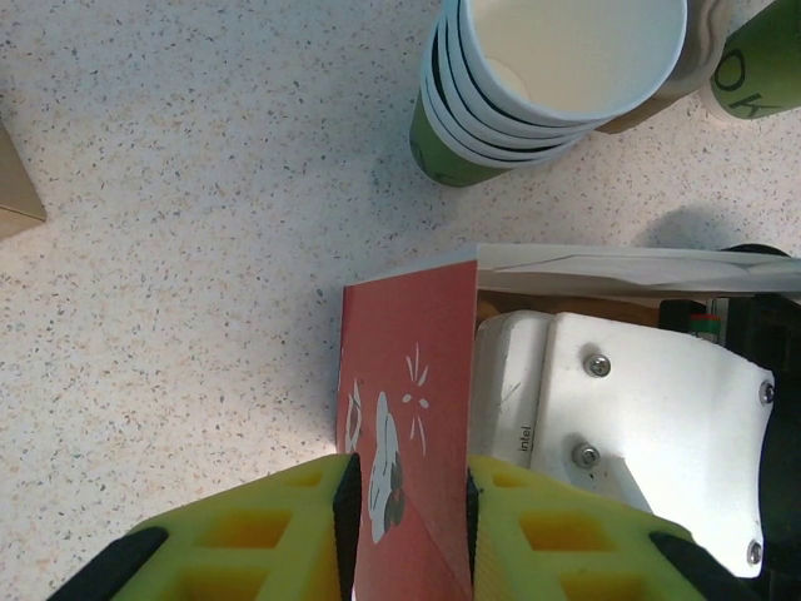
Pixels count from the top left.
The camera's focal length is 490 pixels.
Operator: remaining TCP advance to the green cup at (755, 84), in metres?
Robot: about 0.296 metres
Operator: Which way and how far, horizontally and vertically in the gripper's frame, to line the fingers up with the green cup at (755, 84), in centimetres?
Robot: right 23.5 centimetres / up 5.4 centimetres
